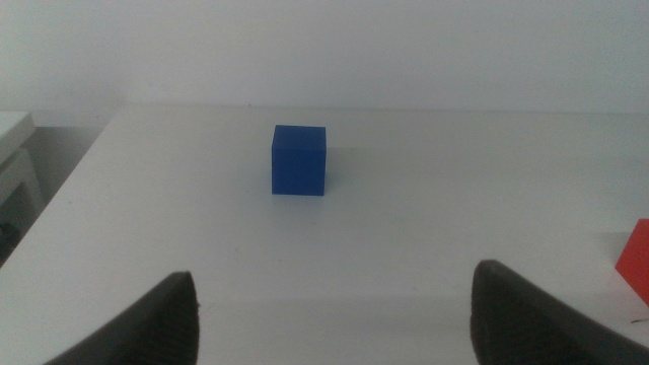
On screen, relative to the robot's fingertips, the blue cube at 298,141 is higher.
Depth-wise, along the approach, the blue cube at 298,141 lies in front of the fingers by 30.9 cm.
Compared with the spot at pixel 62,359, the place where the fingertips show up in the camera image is higher.
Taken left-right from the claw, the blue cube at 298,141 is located 2.7 cm to the left.
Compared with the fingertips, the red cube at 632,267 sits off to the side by 22.9 cm to the right.
